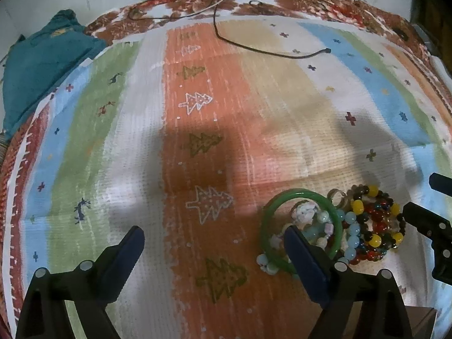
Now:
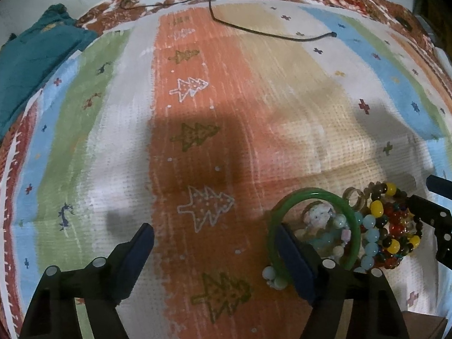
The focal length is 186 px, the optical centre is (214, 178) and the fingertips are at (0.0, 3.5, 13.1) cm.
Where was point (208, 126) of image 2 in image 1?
[212, 136]
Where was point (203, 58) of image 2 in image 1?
[207, 74]
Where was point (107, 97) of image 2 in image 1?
[121, 106]
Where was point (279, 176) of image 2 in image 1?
[271, 179]
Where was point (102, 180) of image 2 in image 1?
[119, 179]
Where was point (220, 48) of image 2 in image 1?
[223, 65]
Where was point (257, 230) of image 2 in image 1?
[251, 222]
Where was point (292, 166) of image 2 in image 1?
[282, 170]
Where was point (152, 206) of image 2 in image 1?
[164, 202]
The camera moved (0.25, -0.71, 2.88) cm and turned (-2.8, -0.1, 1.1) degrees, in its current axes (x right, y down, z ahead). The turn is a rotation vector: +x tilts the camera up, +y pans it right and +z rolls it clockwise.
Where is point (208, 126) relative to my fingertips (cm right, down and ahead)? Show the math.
Same point in image 1: (212, 136)
Lens distortion: small
Corrected for the turn = (212, 136) rotated by (2.8, 0.1, -1.1) degrees = (211, 126)
Parallax in x = 211 - 208 = 3 px, too small to triangulate
Depth by eye ≈ 15.8 cm
Right of the camera = (x - centre x) * depth / focal length = (208 - 214) * 15.8 / 186 = -0.5 cm
Down from the camera = (y - centre y) * depth / focal length = (126 - 178) * 15.8 / 186 = -4.4 cm
From the fingertips = (right, down, depth) - fingertips = (-0.5, -4.4, 15.8) - (0.0, 3.5, 13.1) = (-0.5, -7.9, 2.7) cm
Between the fingers? no
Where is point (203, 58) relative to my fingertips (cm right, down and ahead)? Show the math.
Same point in image 1: (207, 74)
Lens distortion: too large to triangulate
Depth by eye ≈ 19.6 cm
Right of the camera ≈ -1.4 cm
Down from the camera ≈ -14.8 cm
From the fingertips = (right, down, depth) - fingertips = (-1.4, -14.8, 19.6) - (0.0, 3.5, 13.1) = (-1.4, -18.3, 6.5) cm
Between the fingers? no
